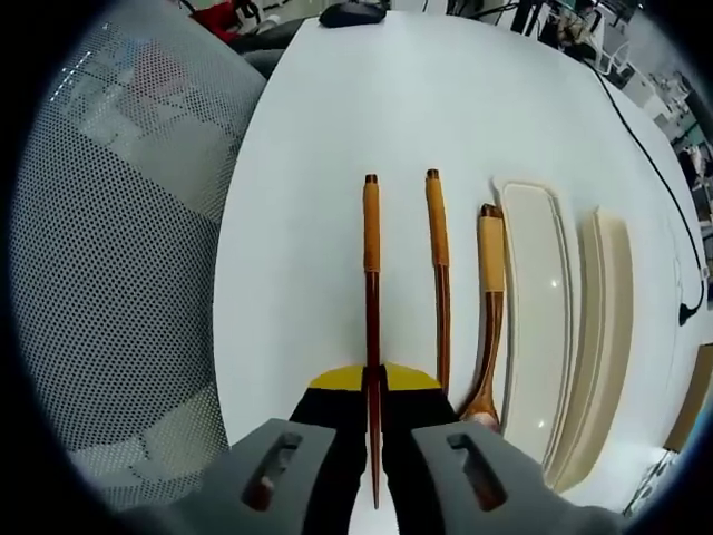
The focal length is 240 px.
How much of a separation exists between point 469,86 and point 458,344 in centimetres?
22.5

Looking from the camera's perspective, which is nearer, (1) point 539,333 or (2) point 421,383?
(2) point 421,383

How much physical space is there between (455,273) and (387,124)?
118mm

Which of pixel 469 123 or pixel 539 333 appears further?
pixel 469 123

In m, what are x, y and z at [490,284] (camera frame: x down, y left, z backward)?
(0.014, -0.071, -0.122)

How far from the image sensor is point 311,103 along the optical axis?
168 mm

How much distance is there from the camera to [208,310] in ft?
0.513

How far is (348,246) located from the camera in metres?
0.136

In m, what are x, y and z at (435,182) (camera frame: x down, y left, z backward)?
(-0.050, -0.043, -0.139)

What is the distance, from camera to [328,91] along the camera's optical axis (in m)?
0.170

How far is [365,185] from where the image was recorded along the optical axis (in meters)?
0.143

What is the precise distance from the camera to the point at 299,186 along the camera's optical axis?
0.148 meters

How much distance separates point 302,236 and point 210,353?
12.6cm

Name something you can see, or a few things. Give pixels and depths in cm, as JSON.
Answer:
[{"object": "chopstick", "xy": [371, 290], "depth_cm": 12.9}]

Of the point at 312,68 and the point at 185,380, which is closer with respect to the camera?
the point at 185,380

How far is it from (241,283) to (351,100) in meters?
0.166

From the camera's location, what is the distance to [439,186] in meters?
0.139

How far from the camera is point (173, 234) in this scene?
0.131 metres
